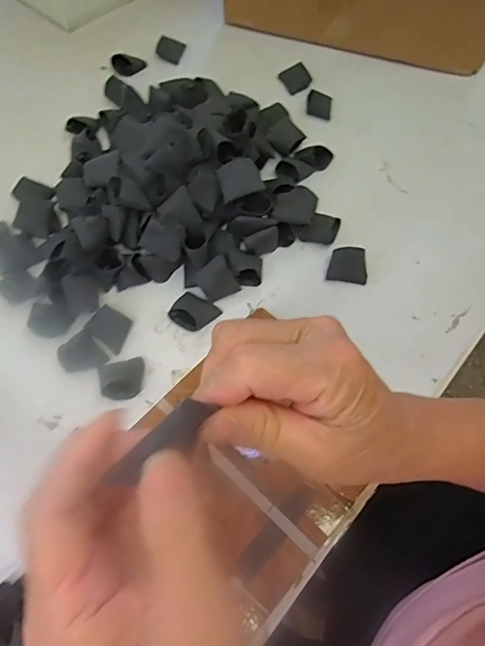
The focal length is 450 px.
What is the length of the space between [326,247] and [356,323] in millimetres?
92

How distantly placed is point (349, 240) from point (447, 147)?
0.202 metres

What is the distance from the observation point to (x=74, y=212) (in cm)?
46.4

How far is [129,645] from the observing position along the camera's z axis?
13.7 cm

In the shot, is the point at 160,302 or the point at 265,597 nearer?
the point at 265,597

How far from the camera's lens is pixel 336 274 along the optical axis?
47.2 centimetres

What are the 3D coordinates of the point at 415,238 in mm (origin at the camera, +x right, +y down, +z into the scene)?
(194, -95, 502)

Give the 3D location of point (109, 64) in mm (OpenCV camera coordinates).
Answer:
(-183, -357, 617)

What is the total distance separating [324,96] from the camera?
1.930 ft

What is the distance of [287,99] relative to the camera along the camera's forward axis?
60.5 cm

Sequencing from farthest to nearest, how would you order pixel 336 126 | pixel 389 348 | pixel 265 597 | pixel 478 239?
1. pixel 336 126
2. pixel 478 239
3. pixel 389 348
4. pixel 265 597

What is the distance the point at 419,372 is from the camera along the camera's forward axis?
43.1cm

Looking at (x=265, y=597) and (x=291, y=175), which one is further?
(x=291, y=175)

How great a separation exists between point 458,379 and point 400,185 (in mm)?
851

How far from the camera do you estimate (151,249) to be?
0.434 metres

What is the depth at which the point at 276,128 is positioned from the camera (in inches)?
21.36

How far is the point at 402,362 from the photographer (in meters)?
0.439

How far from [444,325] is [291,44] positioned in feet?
1.529

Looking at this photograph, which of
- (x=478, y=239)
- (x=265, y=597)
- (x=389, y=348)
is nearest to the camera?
(x=265, y=597)

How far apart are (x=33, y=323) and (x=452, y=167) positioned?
0.526m

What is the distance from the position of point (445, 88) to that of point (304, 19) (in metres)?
0.217

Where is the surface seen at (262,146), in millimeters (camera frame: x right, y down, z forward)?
(23, -200, 505)

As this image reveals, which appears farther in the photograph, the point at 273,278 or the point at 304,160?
the point at 304,160
